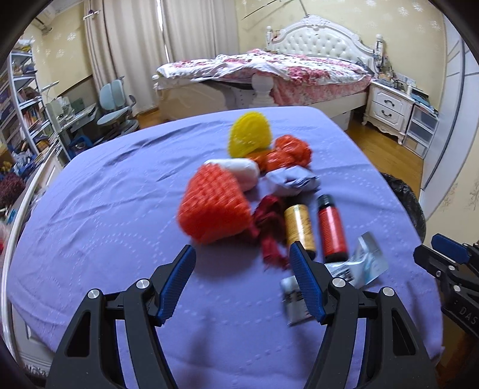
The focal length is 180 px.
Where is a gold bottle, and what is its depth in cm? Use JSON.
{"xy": [299, 226], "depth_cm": 15.3}
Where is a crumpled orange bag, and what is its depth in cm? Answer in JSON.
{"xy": [287, 154], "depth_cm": 20.3}
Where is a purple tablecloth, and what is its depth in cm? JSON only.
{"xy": [120, 209], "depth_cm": 21.7}
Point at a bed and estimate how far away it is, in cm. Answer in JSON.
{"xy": [284, 75], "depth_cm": 62.8}
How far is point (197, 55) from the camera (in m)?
2.207
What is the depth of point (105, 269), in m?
0.157
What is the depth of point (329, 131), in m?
0.300
